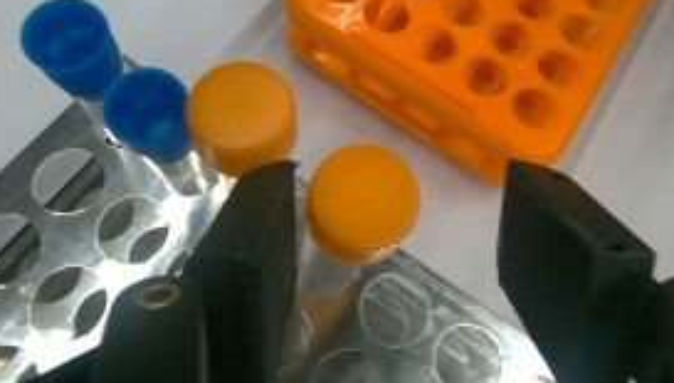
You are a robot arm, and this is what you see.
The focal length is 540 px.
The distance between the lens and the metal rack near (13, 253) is 14.2 cm.
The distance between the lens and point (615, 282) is 6.9 cm.
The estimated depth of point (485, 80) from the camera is 20.7 cm.
